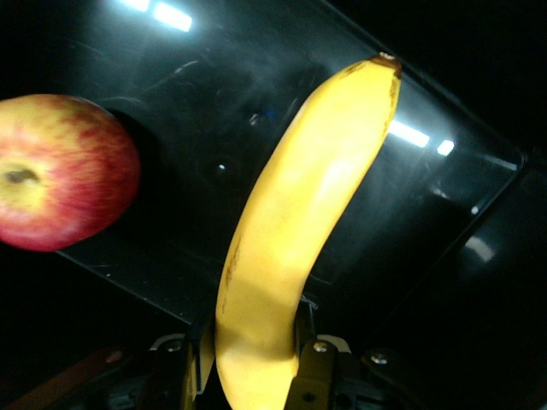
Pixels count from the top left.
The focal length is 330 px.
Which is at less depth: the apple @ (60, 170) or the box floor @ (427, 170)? apple
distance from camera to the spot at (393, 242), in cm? 21.3
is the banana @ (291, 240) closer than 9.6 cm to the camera no
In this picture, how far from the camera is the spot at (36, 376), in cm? 16.3
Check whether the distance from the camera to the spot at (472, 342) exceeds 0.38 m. no
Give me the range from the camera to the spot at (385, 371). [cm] 10.3
